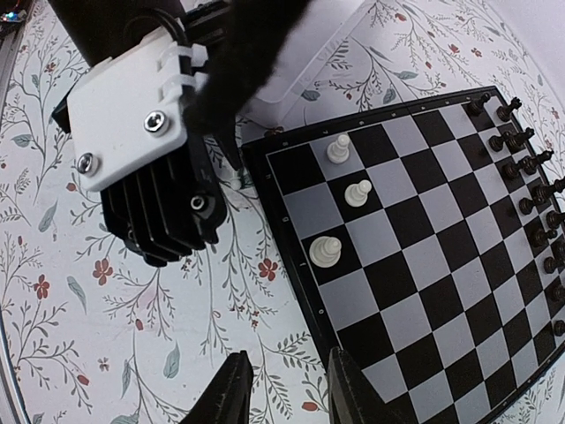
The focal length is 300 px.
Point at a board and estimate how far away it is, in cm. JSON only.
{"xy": [436, 299], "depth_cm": 18.6}
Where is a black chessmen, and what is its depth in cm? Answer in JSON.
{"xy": [505, 112], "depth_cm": 23.3}
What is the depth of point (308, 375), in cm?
18.3
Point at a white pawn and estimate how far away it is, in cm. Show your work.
Position in the image: (324, 249)
Edges: (309, 251), (340, 251)
Span in pixels = 340 - 309 = 31 px
Actual span ≈ 1.9 cm
Distance = focal length * actual span / span in pixels = 300 * 1.9 / 31 = 18.4 cm
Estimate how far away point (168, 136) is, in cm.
7.4
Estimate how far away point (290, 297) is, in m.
0.20
